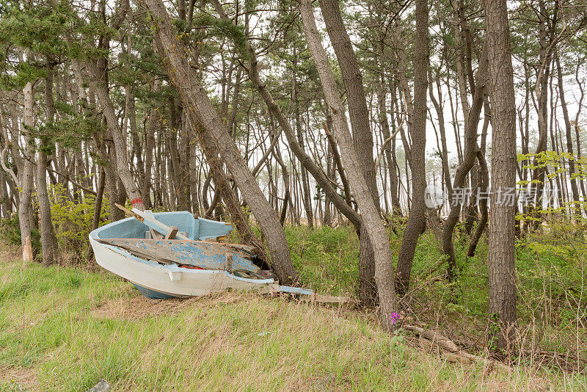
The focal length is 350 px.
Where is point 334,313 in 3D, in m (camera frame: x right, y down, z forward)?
(0.55, 1.55, 4.63)

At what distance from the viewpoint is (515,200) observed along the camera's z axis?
13.1ft

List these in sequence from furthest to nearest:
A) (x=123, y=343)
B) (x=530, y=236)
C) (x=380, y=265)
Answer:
(x=530, y=236)
(x=380, y=265)
(x=123, y=343)

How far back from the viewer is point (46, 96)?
7633 mm

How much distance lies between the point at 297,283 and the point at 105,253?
2884mm

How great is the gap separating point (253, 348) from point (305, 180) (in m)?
13.6

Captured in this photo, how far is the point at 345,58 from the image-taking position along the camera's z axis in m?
5.08

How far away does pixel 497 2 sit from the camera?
3.79 m

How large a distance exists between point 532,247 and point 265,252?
4.84m

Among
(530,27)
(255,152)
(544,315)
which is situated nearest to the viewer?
(544,315)

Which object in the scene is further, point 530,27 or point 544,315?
point 530,27

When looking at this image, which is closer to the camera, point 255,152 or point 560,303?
point 560,303

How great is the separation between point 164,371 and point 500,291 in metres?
3.57

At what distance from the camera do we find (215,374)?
9.52ft

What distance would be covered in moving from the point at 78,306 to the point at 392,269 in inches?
170

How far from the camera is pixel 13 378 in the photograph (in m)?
2.94

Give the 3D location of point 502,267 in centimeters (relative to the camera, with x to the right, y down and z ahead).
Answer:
(233, 80, 392)

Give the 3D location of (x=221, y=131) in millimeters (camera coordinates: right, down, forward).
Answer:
(-1220, -1096, 5926)

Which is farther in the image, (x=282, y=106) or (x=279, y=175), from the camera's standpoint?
(x=279, y=175)

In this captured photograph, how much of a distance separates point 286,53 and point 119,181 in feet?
22.3

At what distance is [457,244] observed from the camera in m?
8.31

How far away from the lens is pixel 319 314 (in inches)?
179

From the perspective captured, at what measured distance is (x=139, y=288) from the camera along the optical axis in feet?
17.7
